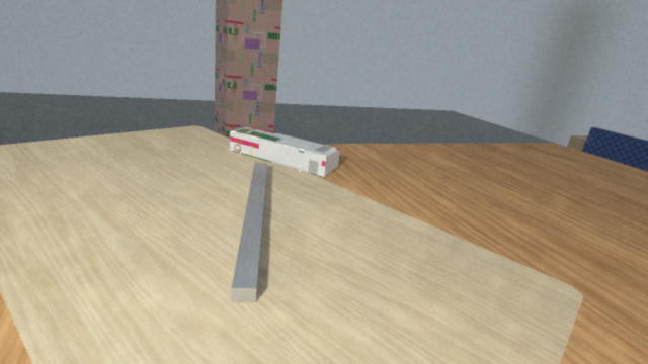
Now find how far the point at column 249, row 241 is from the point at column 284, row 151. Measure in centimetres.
~16.3 cm
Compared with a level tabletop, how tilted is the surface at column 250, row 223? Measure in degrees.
~0°
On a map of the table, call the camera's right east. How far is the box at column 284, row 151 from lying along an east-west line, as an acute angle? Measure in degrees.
~26°
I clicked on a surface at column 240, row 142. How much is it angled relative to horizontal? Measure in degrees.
~90°
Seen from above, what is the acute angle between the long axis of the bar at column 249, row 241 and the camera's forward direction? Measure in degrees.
~9°
